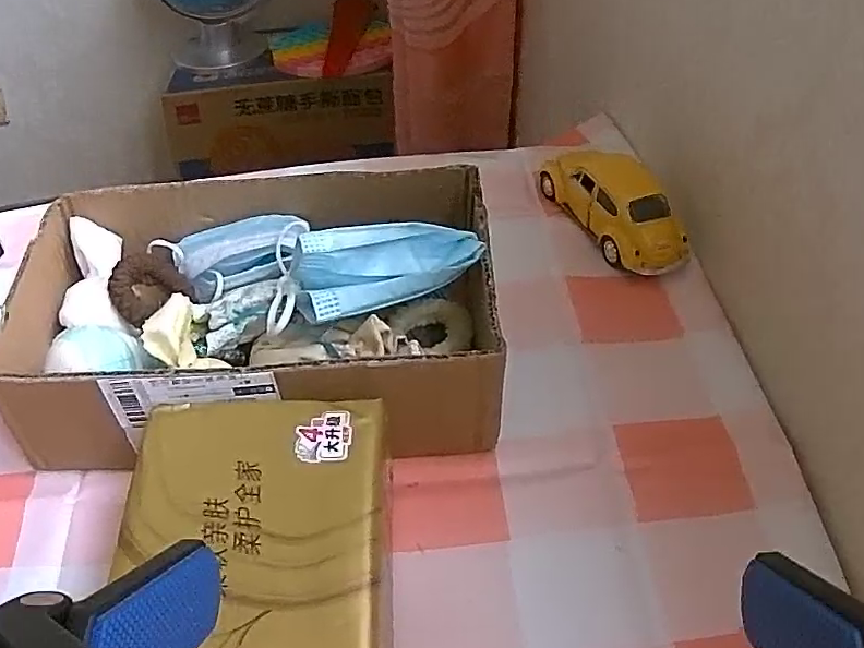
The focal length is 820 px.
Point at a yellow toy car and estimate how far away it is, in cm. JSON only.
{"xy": [618, 200], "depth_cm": 45.1}
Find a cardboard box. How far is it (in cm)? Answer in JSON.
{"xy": [442, 402], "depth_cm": 33.5}
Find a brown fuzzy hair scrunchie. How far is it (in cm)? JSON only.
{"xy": [139, 289], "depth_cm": 37.4}
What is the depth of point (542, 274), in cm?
45.8
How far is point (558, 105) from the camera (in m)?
0.778
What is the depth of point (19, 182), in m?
1.308
